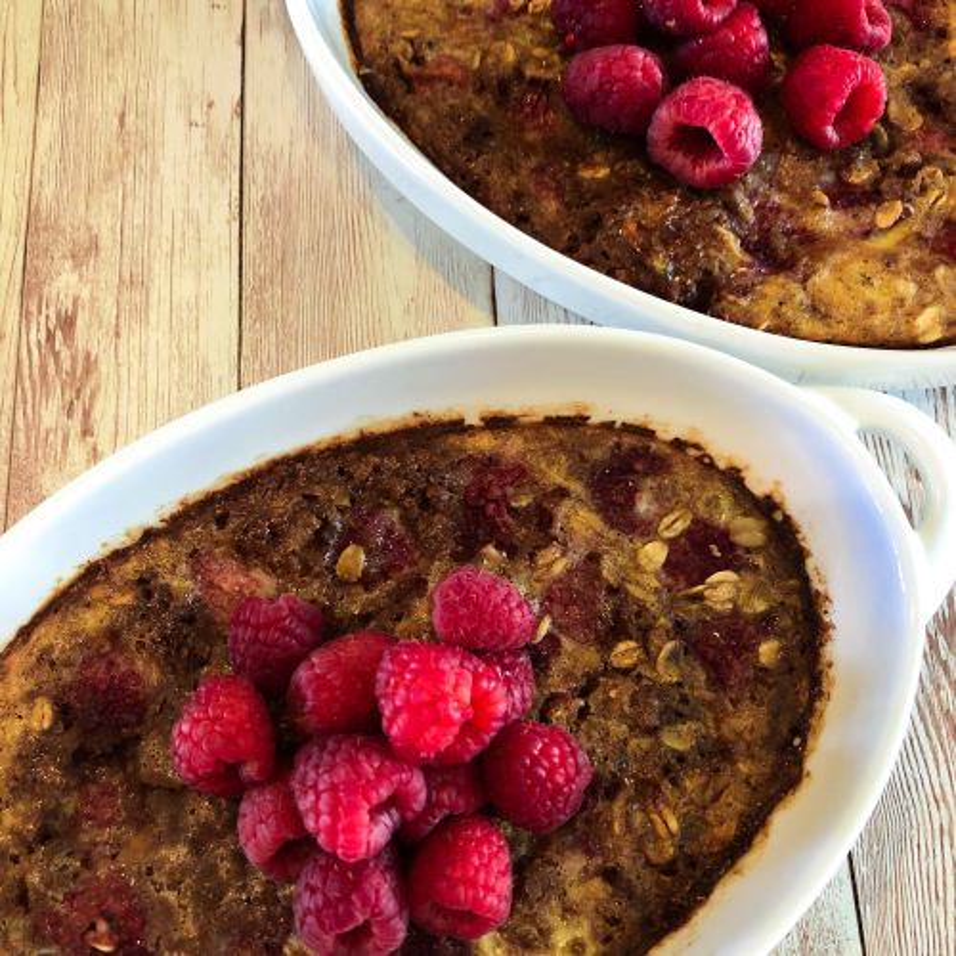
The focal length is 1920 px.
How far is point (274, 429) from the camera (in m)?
0.357
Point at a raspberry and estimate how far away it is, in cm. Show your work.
Pixel: (438, 702)
Opposite edges: (379, 670), (496, 733)
Size in the image = √((496 − 379)² + (733 − 670)²) = 133 px
Real size ≈ 2.2 cm
Depth = focal length × real size / size in the image = 1920 × 2.2 / 133 = 31.8 cm
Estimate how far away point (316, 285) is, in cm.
40.5
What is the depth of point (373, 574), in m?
0.362
